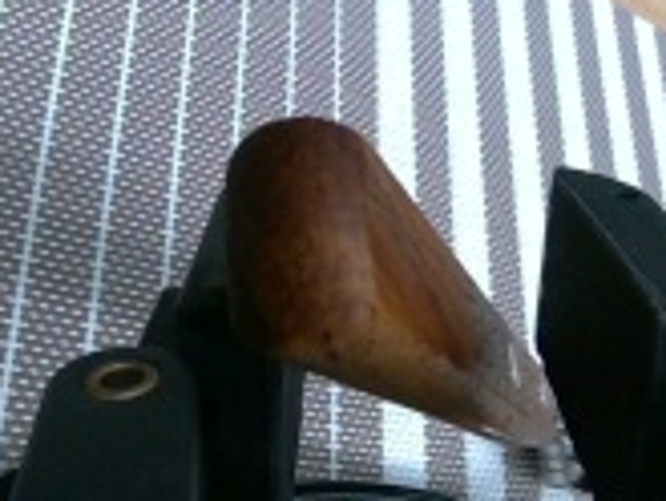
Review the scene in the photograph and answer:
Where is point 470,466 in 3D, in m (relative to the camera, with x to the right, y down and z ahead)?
(0.030, 0.047, 0.193)

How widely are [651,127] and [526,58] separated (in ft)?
0.19

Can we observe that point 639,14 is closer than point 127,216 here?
No

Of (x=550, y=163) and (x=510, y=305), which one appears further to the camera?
(x=550, y=163)

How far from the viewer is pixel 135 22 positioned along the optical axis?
0.590 feet

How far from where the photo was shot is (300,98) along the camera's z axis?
0.20 m

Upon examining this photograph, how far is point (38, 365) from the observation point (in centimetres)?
14.7

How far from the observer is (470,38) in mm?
243

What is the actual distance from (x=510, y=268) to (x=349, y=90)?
61 mm

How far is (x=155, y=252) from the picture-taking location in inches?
6.52

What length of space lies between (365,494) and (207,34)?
4.13 inches

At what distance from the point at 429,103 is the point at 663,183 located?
0.10 meters

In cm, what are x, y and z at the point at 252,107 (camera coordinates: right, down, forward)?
(-1.8, -3.1, 19.1)

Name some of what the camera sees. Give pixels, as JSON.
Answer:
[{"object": "brown wooden handle", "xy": [361, 276]}]

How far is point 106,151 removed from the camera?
16.7 centimetres

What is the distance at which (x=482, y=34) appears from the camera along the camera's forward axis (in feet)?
0.81

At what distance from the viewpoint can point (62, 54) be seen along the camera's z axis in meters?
0.17

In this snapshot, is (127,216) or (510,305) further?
(510,305)
